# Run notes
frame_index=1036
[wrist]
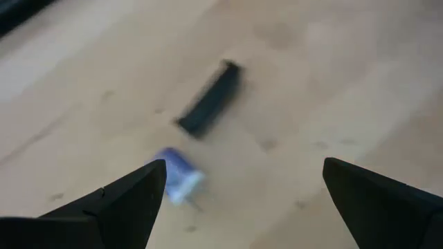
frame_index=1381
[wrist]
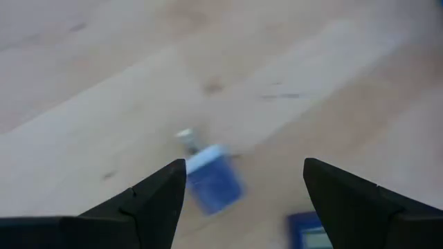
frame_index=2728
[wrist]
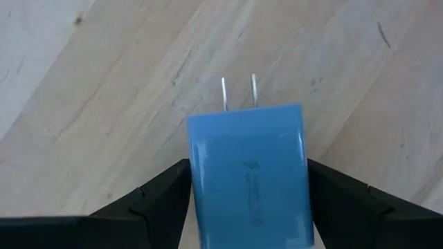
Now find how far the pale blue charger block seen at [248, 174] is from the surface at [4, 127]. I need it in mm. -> 126 mm
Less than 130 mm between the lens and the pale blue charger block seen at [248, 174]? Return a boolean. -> True
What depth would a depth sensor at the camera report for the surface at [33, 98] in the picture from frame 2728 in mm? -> 113 mm
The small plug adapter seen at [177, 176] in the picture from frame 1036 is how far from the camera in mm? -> 154 mm
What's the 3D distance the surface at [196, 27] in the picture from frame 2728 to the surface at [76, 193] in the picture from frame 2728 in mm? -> 103 mm
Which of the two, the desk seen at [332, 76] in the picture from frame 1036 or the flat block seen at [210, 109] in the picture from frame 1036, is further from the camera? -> The desk
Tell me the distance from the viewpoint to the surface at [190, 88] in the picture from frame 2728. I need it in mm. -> 109 mm
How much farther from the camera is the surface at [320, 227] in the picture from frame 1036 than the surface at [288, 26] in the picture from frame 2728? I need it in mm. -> 62 mm
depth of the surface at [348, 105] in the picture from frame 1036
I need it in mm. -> 184 mm
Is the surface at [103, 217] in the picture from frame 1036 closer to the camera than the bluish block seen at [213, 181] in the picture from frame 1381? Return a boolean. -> True
